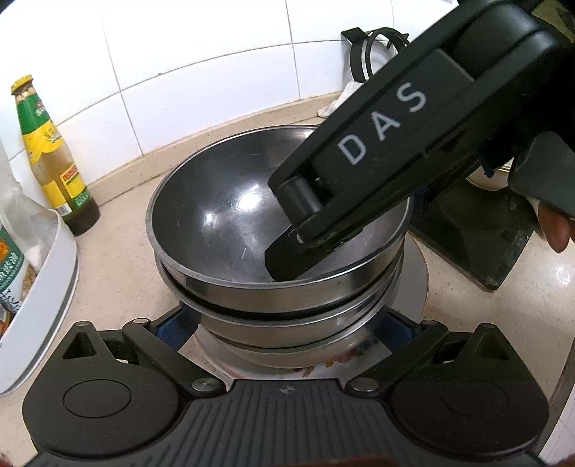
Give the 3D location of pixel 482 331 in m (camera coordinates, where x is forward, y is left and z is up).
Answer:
(0.075, -0.071, -0.032)

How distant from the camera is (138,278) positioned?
23.7cm

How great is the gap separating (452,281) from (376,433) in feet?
0.60

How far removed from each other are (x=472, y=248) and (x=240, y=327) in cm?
21.0

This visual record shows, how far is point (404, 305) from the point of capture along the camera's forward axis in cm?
14.8

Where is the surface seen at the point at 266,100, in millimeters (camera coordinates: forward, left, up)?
(439, 32, 254)

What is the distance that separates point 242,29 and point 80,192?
0.35 m

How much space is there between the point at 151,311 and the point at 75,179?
0.24m

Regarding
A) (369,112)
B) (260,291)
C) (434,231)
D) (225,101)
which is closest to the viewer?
(369,112)

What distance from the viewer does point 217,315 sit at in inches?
3.48

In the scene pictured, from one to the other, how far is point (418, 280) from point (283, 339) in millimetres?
109

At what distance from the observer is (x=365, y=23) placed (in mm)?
425

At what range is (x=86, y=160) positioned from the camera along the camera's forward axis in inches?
12.80

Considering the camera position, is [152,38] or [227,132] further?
[227,132]

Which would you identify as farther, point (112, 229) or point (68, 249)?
point (112, 229)

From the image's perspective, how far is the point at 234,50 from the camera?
1.167 ft

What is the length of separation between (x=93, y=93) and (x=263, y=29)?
0.29 meters

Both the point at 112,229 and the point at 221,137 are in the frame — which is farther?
the point at 221,137

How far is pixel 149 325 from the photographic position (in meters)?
0.10

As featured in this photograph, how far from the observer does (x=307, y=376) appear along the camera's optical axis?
0.421 feet

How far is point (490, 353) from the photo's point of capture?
0.07 meters

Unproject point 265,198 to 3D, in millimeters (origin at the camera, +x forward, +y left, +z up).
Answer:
(168, 12, 28)

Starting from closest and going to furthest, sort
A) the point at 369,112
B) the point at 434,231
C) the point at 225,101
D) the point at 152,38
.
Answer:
the point at 369,112 < the point at 434,231 < the point at 152,38 < the point at 225,101
